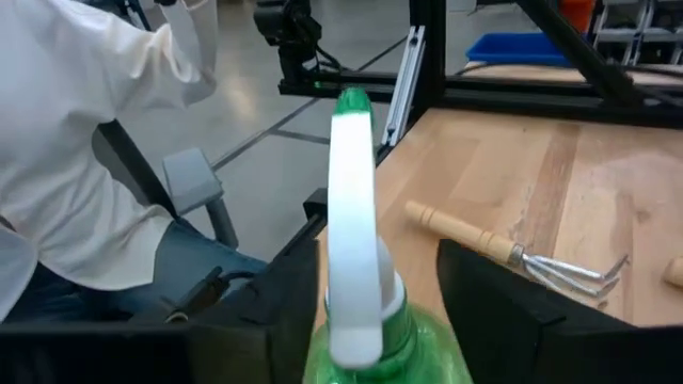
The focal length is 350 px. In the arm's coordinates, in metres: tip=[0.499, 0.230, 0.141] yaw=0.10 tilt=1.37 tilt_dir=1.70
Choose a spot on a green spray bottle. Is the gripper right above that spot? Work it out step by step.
Green spray bottle: at (364, 351)
Going straight down, the gripper lands at: (377, 253)
Gap right in the picture ≈ -0.006 m
Gap up in the picture ≈ -0.032 m
Picture right, in the arm's axes = (cos(yaw), sin(yaw)) = (cos(0.10), sin(0.10)) = (0.995, 0.100)
Picture up, in the arm's axes = (-sin(yaw), cos(yaw)) = (-0.100, 0.995)
Move = gap right × picture right + gap up × picture up = -0.006 × (0.995, 0.100) + (-0.032) × (-0.100, 0.995) = (-0.003, -0.032) m
Goal = tip + move = (0.499, 0.230) + (-0.003, -0.032) = (0.496, 0.198) m
Length of the move = √((-0.003)² + (-0.032)²) = 0.032 m
Lined up (within 0.02 m)? 0.032 ≥ 0.02, so no
